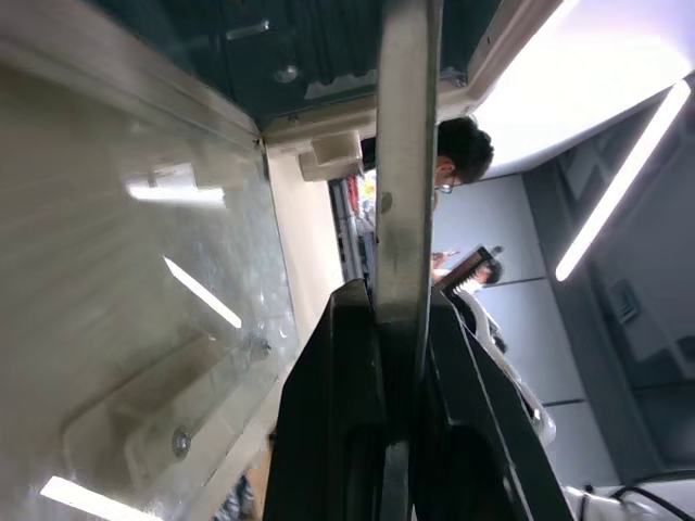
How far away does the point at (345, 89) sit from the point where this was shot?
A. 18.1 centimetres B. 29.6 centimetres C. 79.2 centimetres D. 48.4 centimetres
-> B
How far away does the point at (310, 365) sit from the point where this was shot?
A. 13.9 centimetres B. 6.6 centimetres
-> B
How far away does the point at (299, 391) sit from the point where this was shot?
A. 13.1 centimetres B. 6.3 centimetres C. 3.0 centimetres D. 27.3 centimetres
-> B
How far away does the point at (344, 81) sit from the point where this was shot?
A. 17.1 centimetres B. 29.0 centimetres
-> B
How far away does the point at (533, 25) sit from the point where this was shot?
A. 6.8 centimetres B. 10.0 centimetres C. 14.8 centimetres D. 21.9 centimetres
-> D
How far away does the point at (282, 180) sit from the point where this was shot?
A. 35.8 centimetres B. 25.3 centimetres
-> A
